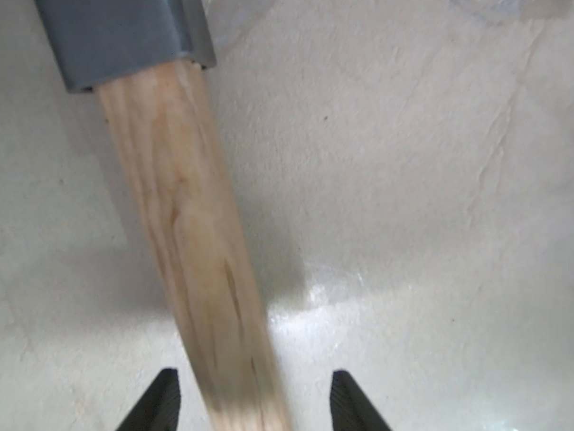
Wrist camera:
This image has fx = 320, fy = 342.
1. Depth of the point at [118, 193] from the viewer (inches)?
4 inches.
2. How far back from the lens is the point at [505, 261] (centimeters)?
13 centimeters.
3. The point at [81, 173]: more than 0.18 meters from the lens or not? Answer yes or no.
No.
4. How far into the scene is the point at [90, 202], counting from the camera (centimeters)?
10 centimeters.
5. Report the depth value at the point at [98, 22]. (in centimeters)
7 centimeters.
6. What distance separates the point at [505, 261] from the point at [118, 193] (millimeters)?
141 millimeters.
